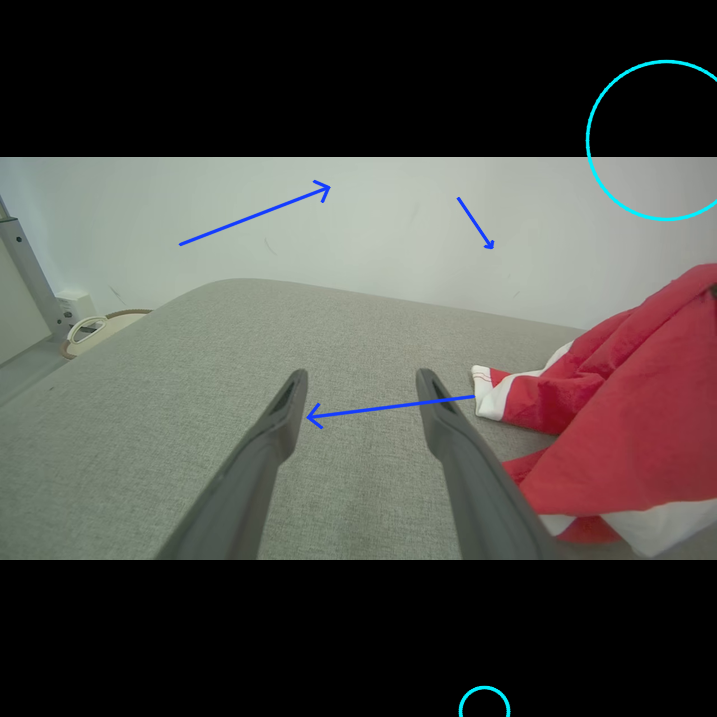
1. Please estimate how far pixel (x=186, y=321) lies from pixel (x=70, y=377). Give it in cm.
Roughly 11.9cm.
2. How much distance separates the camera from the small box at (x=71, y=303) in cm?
The depth is 68.7cm.
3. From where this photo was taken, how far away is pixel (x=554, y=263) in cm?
Estimated at 53.7cm.
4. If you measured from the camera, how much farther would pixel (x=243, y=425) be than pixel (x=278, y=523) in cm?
Pixel (x=243, y=425) is 4.8cm farther back.
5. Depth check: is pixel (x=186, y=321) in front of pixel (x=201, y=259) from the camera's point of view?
yes
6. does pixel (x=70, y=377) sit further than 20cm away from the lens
yes
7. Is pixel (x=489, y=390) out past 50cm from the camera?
no
